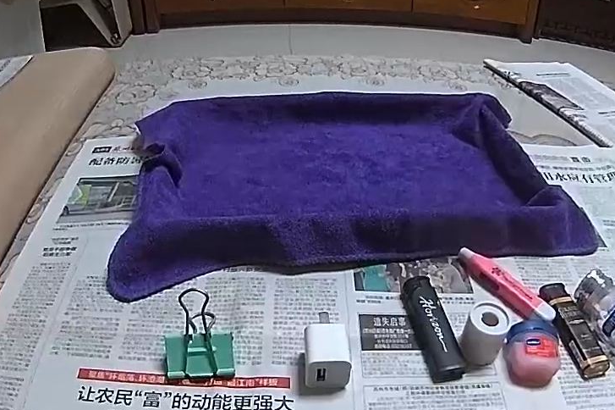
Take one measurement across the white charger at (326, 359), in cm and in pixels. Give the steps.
Real span: about 4.2 cm
Edge pixels: (324, 393), (329, 323)
Span in the image = sqrt((329 - 324)^2 + (393 - 323)^2) = 70 px
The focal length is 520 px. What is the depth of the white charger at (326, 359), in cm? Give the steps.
Distance = focal length * real span / span in the image = 520 * 4.2 / 70 = 31.2 cm
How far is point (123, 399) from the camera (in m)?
0.300
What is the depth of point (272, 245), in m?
0.365
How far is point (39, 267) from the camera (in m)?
0.385
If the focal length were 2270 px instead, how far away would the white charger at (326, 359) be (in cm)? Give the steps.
Distance = focal length * real span / span in the image = 2270 * 4.2 / 70 = 136.2 cm
